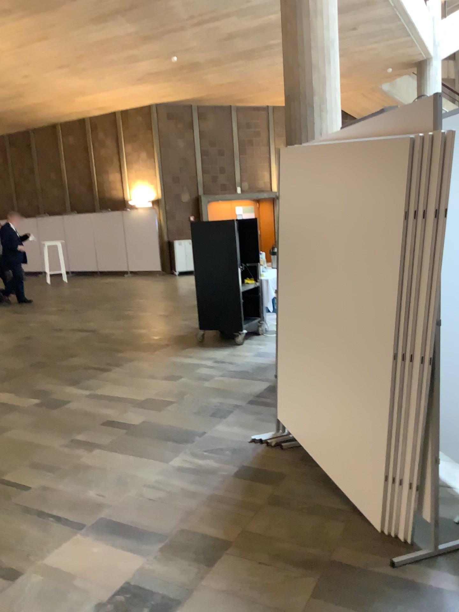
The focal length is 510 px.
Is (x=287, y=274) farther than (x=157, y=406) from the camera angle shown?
No

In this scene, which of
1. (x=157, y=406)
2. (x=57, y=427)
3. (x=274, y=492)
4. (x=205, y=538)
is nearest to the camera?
(x=205, y=538)

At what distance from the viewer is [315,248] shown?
8.97ft

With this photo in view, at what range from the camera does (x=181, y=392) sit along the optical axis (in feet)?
14.9

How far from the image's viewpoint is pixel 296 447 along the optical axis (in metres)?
3.30

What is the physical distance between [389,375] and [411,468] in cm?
43

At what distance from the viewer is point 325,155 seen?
253cm

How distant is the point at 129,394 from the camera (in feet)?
14.9

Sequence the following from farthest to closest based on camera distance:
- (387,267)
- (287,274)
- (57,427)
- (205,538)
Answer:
(57,427) > (287,274) > (205,538) > (387,267)

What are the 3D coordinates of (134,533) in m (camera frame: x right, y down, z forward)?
(-0.48, 1.14, 2.53)

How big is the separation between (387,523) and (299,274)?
1380mm

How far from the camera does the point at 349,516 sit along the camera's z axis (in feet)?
8.33

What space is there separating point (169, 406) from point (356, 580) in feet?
7.75

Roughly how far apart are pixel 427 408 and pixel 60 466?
234 cm

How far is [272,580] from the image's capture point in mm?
2129

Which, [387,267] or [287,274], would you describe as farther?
[287,274]

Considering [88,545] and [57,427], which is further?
[57,427]

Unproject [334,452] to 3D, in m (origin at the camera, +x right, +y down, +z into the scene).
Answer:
(0.57, 0.80, 2.75)

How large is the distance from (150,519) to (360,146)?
2.11 metres

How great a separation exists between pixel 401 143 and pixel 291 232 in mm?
1051

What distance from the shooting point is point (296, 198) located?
2.86 metres

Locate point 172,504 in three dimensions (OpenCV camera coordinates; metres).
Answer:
(-0.32, 1.09, 2.77)

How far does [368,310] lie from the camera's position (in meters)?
2.32
